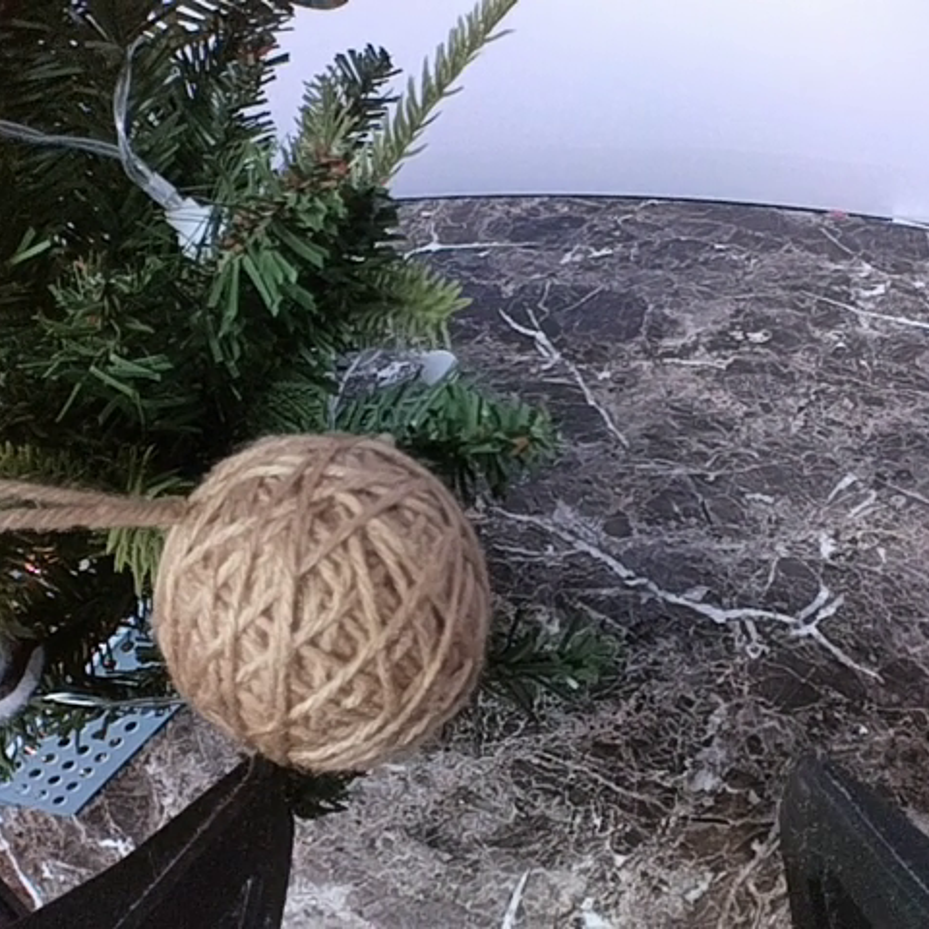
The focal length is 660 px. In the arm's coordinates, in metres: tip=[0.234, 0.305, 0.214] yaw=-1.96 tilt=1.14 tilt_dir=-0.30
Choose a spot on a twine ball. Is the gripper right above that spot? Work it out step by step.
Twine ball: at (322, 614)
Going straight down, the gripper lands at: (629, 876)
Offset right in the image ≈ -0.019 m
Offset up in the image ≈ 0.016 m
Image right, in the arm's axes = (cos(yaw), sin(yaw)) = (cos(-1.96), sin(-1.96)) = (-0.379, -0.925)
Image up, in the arm's axes = (-sin(yaw), cos(yaw)) = (0.925, -0.379)
Move = offset right × image right + offset up × image up = -0.019 × (-0.379, -0.925) + 0.016 × (0.925, -0.379) = (0.022, 0.012) m
New position = tip + move = (0.234, 0.305) + (0.022, 0.012) = (0.256, 0.317) m
Distance to move = √(0.022² + 0.012²) = 0.025 m
Lined up (within 0.02 m)? 0.025 ≥ 0.02, so no
